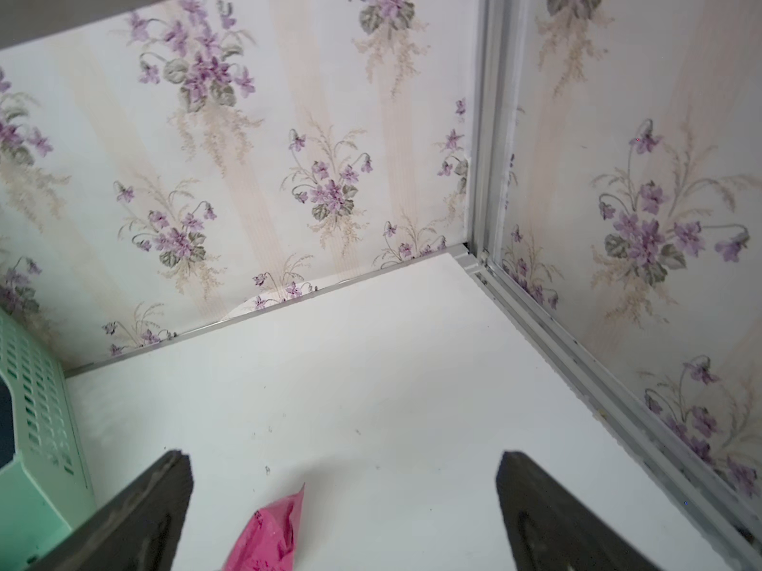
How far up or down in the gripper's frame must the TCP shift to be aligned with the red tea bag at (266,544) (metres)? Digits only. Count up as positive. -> -0.163
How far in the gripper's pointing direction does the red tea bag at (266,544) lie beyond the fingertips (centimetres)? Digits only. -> 6.2
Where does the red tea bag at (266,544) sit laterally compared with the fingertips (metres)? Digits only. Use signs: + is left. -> 0.048
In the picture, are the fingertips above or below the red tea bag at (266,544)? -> above
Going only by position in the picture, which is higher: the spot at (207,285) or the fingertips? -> the spot at (207,285)
